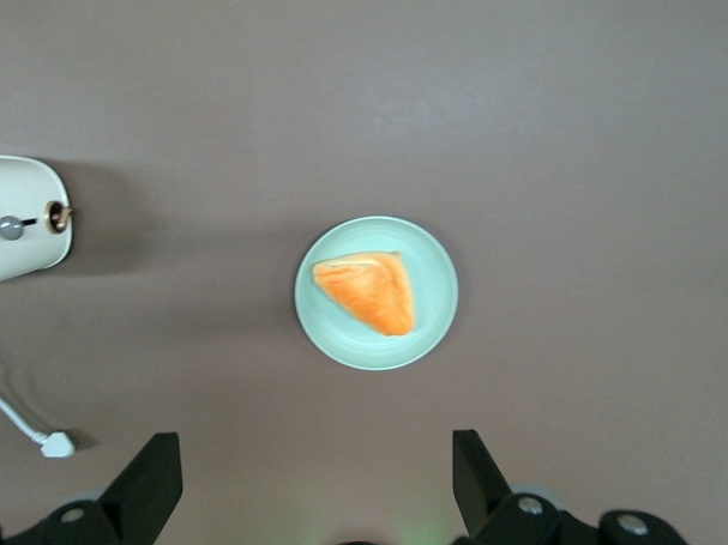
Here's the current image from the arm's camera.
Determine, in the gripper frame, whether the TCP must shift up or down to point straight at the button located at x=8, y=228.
Move up.
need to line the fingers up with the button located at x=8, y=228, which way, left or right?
The button located at x=8, y=228? left.
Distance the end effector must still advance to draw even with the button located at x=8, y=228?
Close to 30.2 centimeters.
